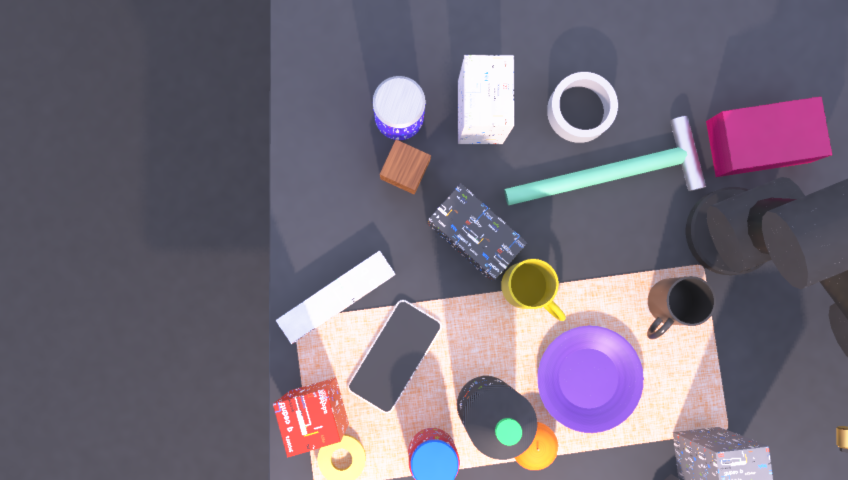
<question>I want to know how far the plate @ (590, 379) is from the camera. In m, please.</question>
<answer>1.45 m</answer>
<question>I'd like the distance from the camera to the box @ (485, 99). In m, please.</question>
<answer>1.33 m</answer>
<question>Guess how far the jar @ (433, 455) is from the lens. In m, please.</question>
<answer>1.32 m</answer>
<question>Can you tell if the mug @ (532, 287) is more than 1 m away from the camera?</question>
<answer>Yes</answer>
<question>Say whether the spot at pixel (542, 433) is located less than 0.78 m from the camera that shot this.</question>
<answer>No</answer>
